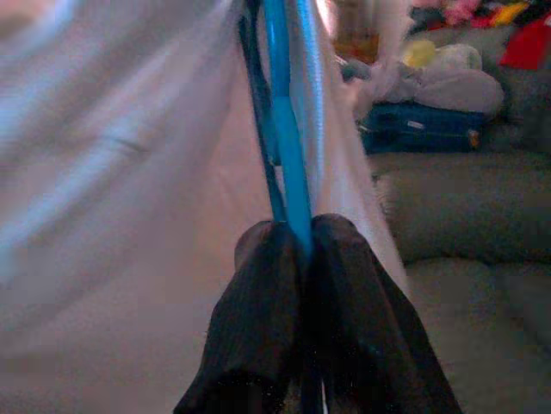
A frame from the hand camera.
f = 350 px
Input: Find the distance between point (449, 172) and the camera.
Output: That's 833 mm.
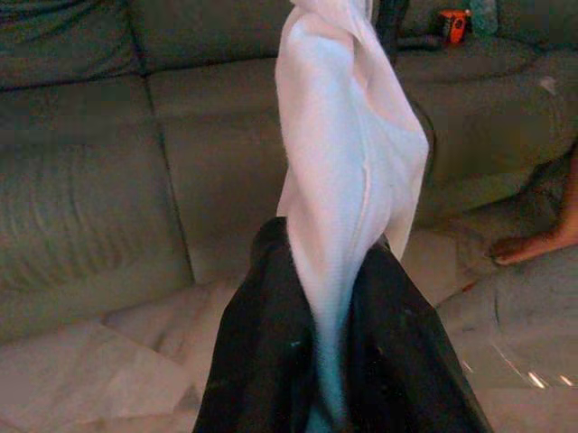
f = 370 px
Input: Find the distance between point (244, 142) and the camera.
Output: That's 651 mm.
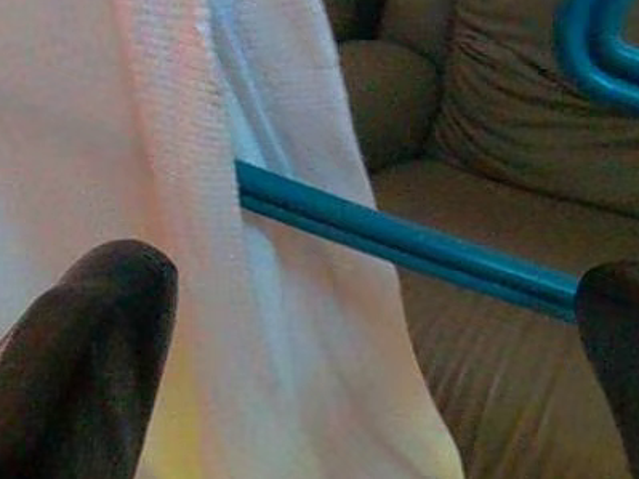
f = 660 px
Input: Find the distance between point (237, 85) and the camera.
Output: That's 132 mm.
